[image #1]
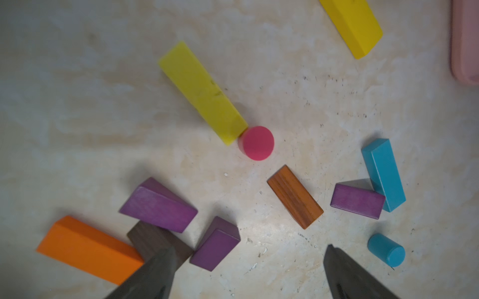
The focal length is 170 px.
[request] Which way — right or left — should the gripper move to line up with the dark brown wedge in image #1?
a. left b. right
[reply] a. left
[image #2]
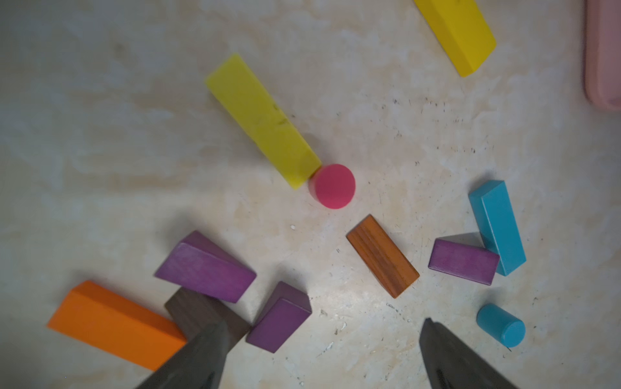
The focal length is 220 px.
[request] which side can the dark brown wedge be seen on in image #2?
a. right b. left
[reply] b. left
